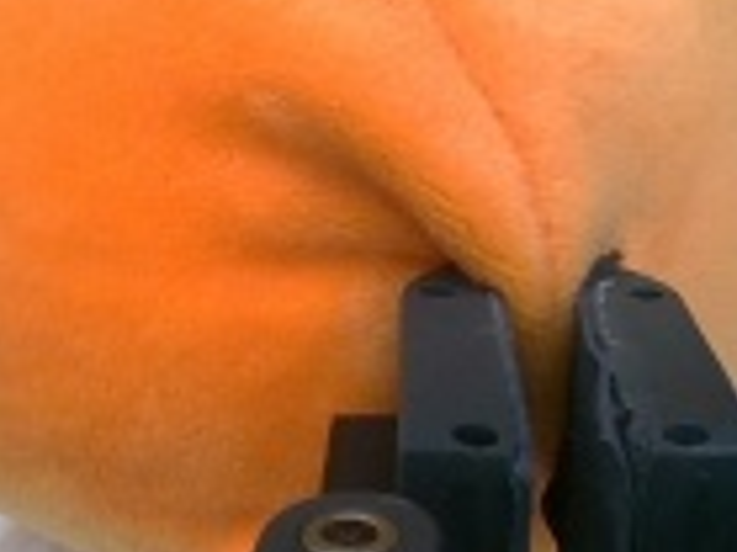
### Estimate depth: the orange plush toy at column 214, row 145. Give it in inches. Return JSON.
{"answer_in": 3.8}

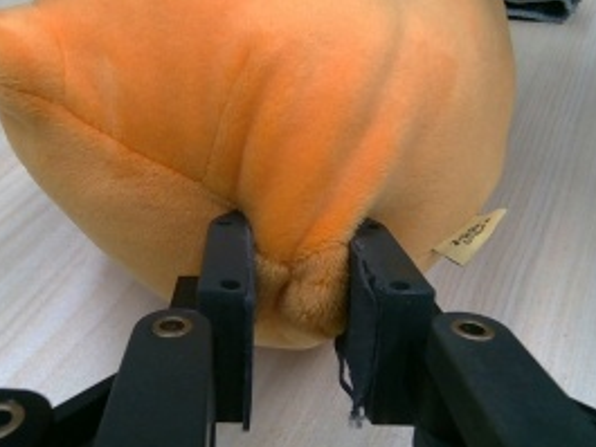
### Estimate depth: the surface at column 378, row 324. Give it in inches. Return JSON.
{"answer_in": 3.0}

